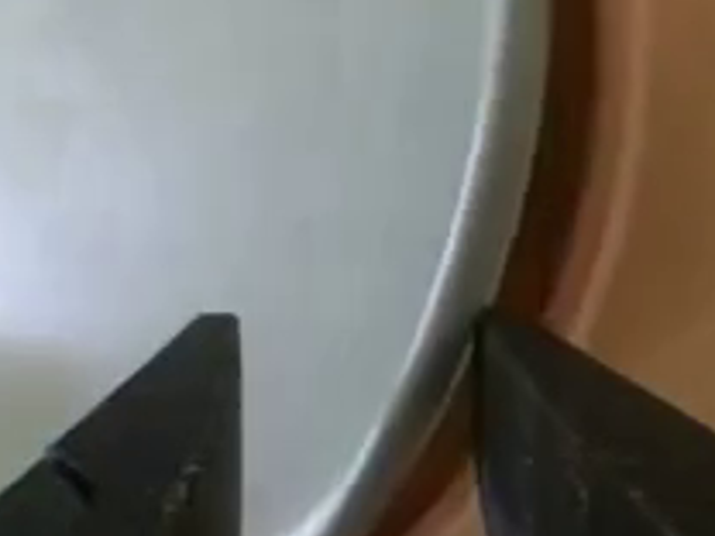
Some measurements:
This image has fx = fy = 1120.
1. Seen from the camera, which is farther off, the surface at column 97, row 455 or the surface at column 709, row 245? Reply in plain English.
The surface at column 709, row 245 is the more distant one.
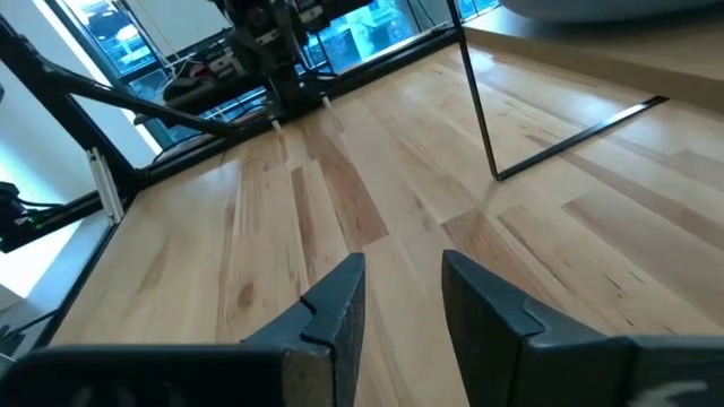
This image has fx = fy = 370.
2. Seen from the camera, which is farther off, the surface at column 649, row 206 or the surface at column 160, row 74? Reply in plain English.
The surface at column 160, row 74 is the more distant one.
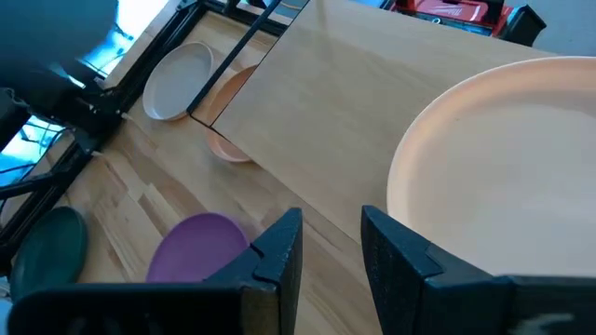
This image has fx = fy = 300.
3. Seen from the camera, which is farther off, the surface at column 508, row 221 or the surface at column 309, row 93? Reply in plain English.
The surface at column 309, row 93 is the more distant one.
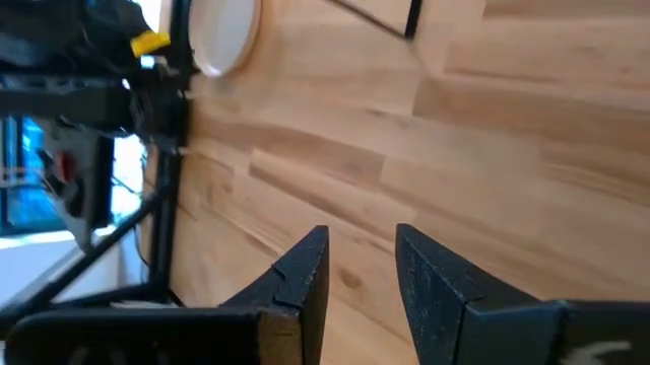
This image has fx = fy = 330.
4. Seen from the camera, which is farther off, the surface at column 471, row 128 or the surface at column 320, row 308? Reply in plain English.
The surface at column 471, row 128 is the more distant one.
